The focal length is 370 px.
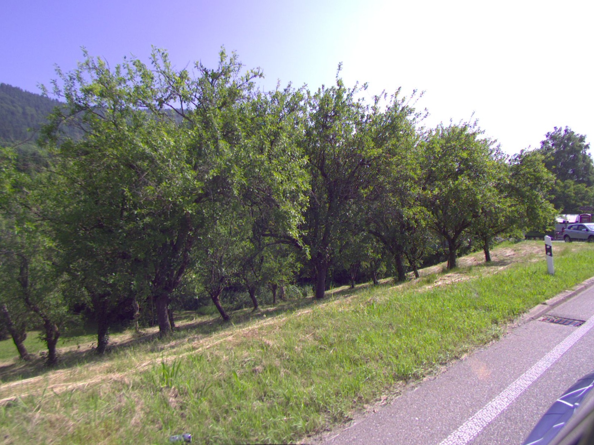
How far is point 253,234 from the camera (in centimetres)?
623

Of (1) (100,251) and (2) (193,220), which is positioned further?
(1) (100,251)

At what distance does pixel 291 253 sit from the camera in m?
17.8

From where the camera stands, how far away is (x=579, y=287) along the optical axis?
27.8ft

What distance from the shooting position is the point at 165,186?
5287 millimetres

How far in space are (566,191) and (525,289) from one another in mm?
71387

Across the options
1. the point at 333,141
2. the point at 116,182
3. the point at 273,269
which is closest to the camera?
the point at 116,182

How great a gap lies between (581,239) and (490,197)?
2098 cm

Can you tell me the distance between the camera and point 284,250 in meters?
17.7

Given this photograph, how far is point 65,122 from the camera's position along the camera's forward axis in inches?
295

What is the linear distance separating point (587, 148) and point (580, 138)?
3738 mm

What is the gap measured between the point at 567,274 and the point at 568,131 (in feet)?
258

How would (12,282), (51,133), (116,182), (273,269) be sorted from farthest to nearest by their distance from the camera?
(273,269), (12,282), (51,133), (116,182)

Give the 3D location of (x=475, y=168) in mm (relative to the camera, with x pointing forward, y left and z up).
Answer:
(12866, -6011, 1757)

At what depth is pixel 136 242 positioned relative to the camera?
6.69 m

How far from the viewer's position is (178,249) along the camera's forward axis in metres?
8.00

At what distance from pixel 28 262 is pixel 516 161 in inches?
802

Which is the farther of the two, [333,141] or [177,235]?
[333,141]

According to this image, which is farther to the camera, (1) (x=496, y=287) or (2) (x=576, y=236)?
(2) (x=576, y=236)

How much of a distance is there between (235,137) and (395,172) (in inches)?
176

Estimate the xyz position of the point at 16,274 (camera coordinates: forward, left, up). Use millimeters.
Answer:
(12336, 9847, -1748)

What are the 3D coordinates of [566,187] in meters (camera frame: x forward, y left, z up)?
(65.52, -45.50, 5.70)

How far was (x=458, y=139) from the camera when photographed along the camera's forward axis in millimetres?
12851
